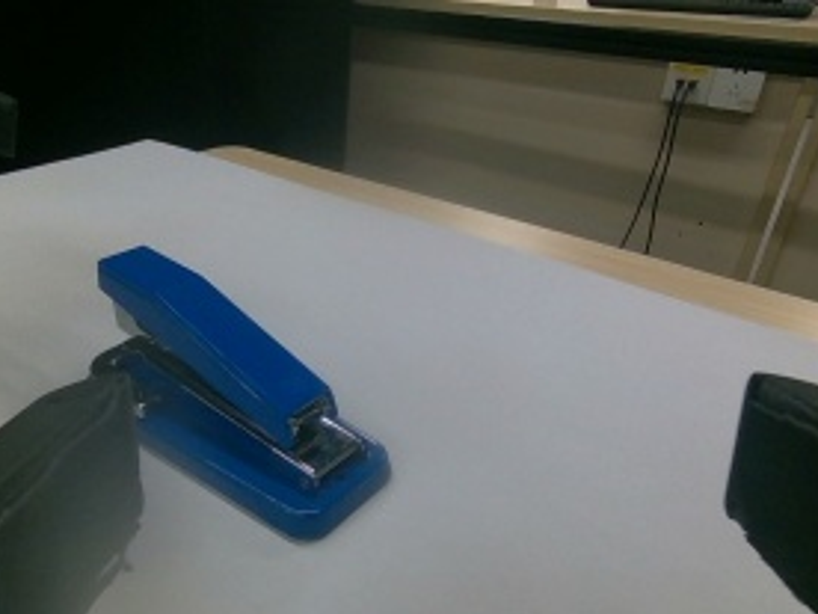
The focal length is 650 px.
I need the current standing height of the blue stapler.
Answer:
roughly 0.056 m
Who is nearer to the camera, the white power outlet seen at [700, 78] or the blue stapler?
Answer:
the blue stapler
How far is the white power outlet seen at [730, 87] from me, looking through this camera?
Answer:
roughly 1.206 m
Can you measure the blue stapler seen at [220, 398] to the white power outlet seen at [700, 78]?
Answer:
roughly 1.316 m
